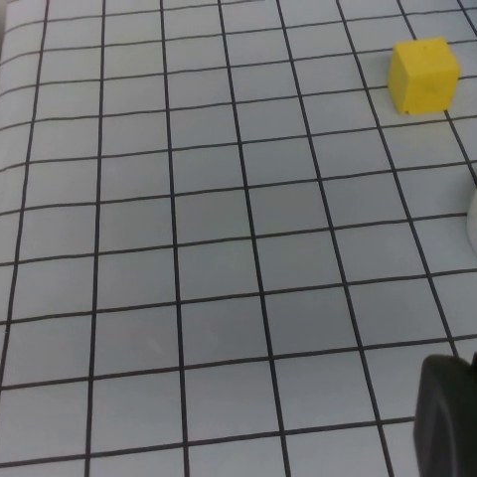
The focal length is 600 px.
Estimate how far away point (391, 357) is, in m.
0.348
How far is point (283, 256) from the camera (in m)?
0.393
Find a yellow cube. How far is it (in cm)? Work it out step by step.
Position in the image: (424, 72)
Opposite edges: (420, 39), (428, 111)
Size in pixels = √((428 − 420)² + (111 − 39)²) = 72 px
True size ≈ 5.3 cm
Depth = focal length × true size ÷ size in pixels = 600 × 5.3 ÷ 72 = 44.2 cm
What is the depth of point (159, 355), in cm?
35.6
